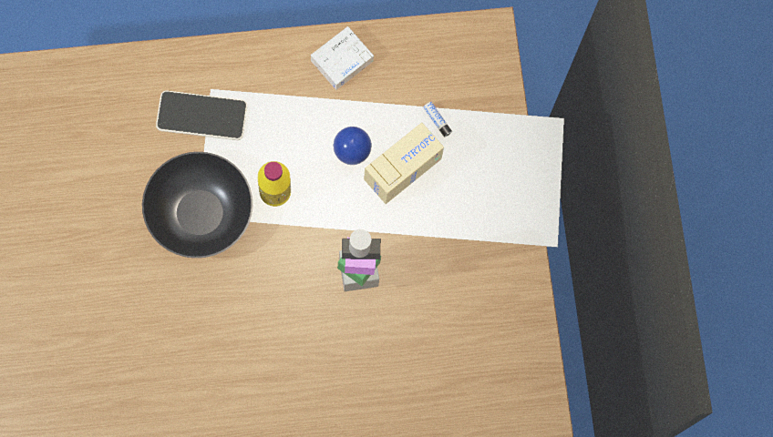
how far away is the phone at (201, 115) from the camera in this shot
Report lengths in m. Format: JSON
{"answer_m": 2.91}
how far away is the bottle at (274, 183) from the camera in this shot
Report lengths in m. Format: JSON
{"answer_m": 2.78}
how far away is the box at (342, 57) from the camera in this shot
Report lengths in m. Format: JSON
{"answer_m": 2.92}
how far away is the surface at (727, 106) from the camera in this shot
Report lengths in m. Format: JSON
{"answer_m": 3.72}
